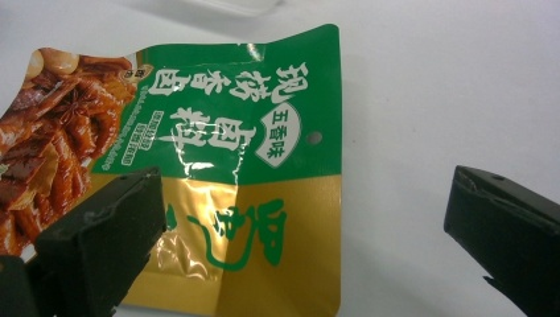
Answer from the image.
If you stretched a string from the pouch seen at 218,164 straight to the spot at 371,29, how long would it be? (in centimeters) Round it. 16 centimeters
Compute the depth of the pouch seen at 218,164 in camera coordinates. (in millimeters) 152 millimeters
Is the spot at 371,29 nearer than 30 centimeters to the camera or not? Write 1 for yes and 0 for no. 1
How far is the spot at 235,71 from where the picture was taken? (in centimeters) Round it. 18 centimeters
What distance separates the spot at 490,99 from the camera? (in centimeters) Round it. 17 centimeters
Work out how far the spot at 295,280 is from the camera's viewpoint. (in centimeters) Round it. 11 centimeters
